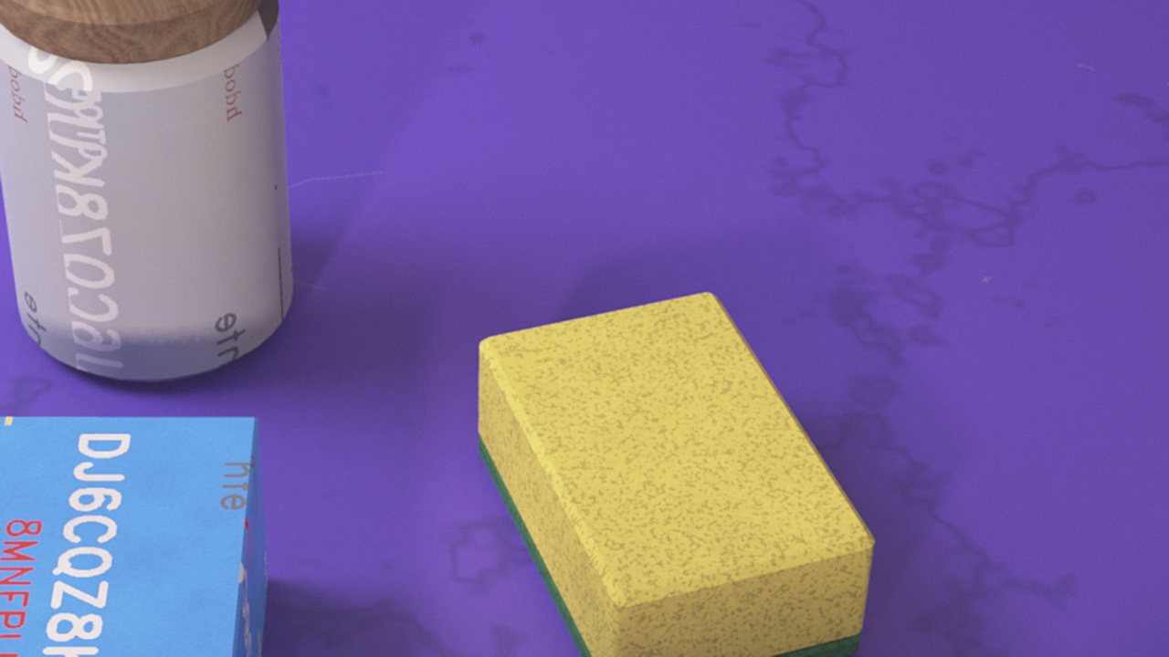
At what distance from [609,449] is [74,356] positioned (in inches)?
6.35

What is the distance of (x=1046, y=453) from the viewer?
0.702m

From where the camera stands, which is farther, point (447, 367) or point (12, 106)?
point (447, 367)

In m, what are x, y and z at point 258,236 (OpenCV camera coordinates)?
(-0.088, -0.025, 0.696)

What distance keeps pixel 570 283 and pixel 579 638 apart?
0.487 feet

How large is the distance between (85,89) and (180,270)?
0.061 meters

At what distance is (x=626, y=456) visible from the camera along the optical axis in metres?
0.636

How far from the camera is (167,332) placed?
0.695 m

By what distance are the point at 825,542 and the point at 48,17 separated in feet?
0.755

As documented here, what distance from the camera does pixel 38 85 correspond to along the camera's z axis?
649mm

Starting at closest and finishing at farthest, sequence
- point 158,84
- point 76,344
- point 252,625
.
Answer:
point 252,625 → point 158,84 → point 76,344

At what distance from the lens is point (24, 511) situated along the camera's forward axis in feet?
1.942

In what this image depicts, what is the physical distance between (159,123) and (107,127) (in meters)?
0.013

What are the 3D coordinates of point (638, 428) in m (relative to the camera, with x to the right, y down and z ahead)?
(0.014, 0.025, 0.645)

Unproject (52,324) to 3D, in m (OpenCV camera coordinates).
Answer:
(-0.145, -0.001, 0.702)

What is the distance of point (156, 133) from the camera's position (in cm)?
65.5

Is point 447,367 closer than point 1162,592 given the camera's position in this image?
No

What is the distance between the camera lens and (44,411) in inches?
27.62

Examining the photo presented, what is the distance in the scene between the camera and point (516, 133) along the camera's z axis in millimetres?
812

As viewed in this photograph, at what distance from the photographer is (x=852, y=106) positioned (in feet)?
2.723

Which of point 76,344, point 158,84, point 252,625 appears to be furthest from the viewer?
point 76,344

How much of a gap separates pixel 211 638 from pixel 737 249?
0.259 metres

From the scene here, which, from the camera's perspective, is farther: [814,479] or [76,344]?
[76,344]
